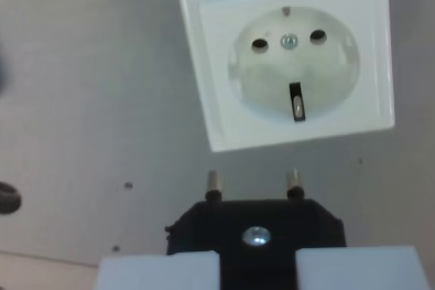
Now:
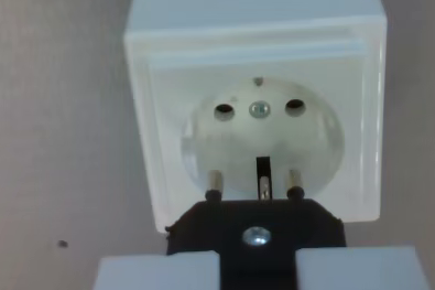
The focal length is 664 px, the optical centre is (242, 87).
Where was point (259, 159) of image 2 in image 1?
[291, 85]
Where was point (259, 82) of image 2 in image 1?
[287, 11]
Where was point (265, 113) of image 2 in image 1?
[294, 44]
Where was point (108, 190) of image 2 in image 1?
[164, 134]
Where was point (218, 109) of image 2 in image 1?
[255, 44]
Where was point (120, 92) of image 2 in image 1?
[169, 45]
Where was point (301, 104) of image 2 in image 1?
[323, 34]
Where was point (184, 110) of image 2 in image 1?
[228, 40]
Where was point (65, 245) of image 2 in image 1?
[130, 186]
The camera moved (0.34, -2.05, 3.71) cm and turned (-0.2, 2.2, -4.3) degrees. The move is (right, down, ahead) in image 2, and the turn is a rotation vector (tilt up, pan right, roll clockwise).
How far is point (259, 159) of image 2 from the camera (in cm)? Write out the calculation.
Same point in image 1: (291, 85)
Lens distortion: small
Corrected for the turn = (291, 85) rotated by (0.2, -2.2, 4.3) degrees = (266, 85)
Disparity in y = 85 - 159 = -74 px
Pixels from centre = 85 - 87 = -2 px
Depth = (focal length * move down - pixels from centre * move ahead) / disparity = (664 * (-2.05) - (-2) * 3.71) / (-74) = (-1361.2 - (-7.42)) / (-74) = -1353.78 / (-74) = 18.3 cm
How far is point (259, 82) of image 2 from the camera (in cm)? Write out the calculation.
Same point in image 1: (287, 11)
Lens distortion: small
Corrected for the turn = (287, 11) rotated by (0.2, -2.2, 4.3) degrees = (267, 11)
Disparity in y = 11 - 82 = -71 px
Pixels from centre = 11 - 87 = -76 px
Depth = (focal length * move down - pixels from centre * move ahead) / disparity = (664 * (-2.05) - (-76) * 3.71) / (-71) = (-1361.2 - (-281.96)) / (-71) = -1079.24 / (-71) = 15.2 cm
